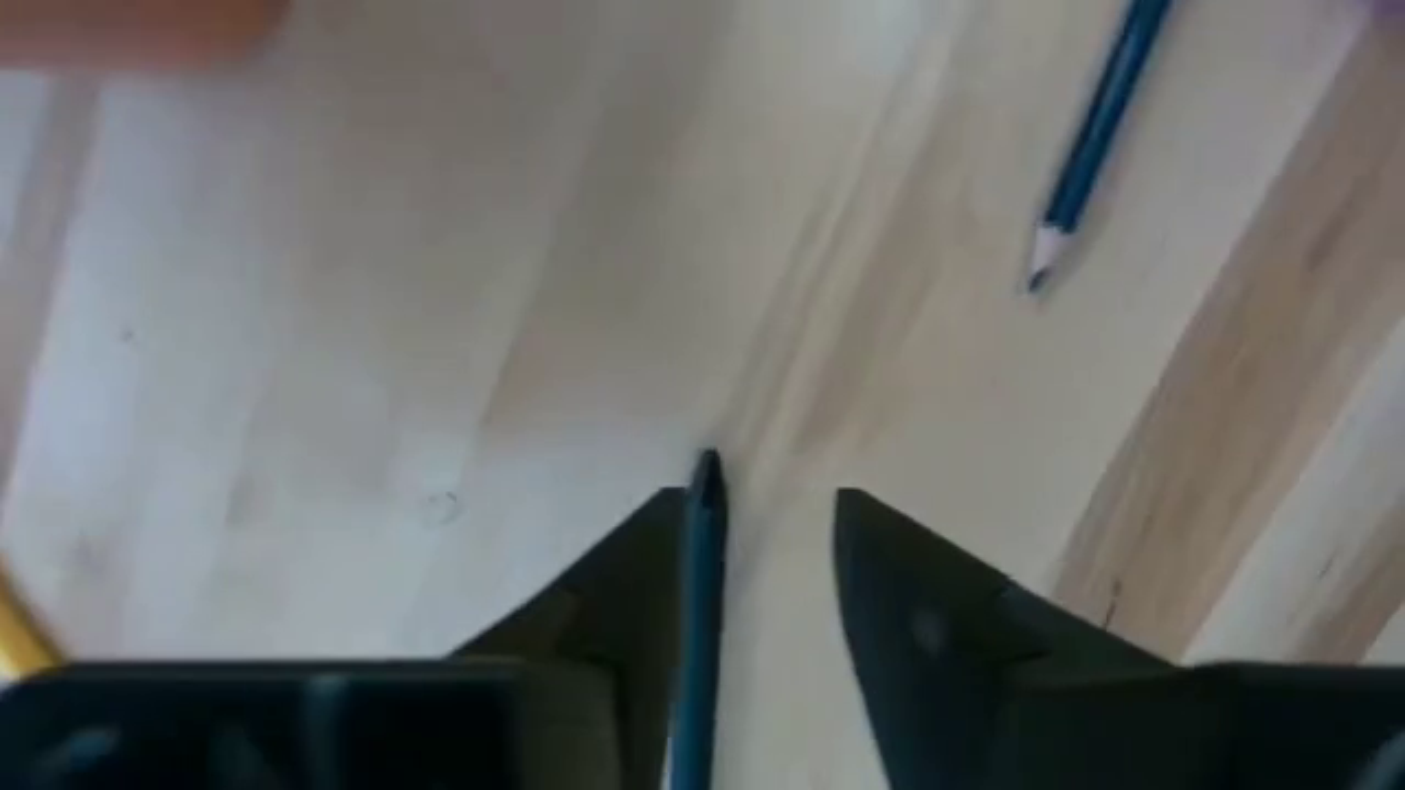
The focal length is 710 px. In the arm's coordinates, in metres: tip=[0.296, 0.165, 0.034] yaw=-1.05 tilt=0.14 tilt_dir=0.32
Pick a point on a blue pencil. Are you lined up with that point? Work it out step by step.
Blue pencil: pixel (1081, 189)
Going straight down, the gripper lands at: (749, 446)
Gap right in the image ~ 0.067 m
Gap up in the image ~ 0.054 m
Image right, in the arm's axes = (cos(yaw), sin(yaw)) = (cos(-1.05), sin(-1.05)) = (0.498, -0.867)
Image up, in the arm's axes = (-sin(yaw), cos(yaw)) = (0.867, 0.498)
Move = gap right * image right + gap up * image up = 0.067 * (0.498, -0.867) + 0.054 * (0.867, 0.498) = (0.080, -0.031) m
Goal = tip + move = (0.296, 0.165) + (0.080, -0.031) = (0.376, 0.134) m
Length of the move = sqrt(0.080**2 + (-0.031)**2) = 0.086 m
Lined up (within 0.02 m)? 0.086 >= 0.02, so no
